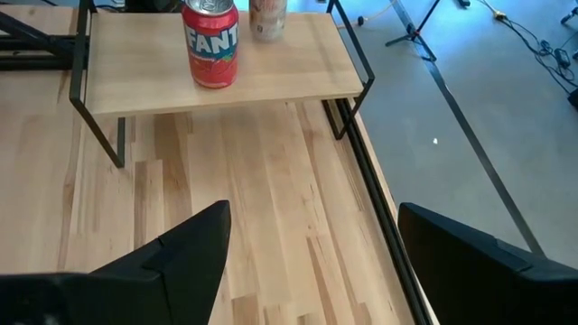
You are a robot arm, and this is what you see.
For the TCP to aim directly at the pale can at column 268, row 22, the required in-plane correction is 0.052 m to the left and 0.100 m up.
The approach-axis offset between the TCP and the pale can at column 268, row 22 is 0.407 m.
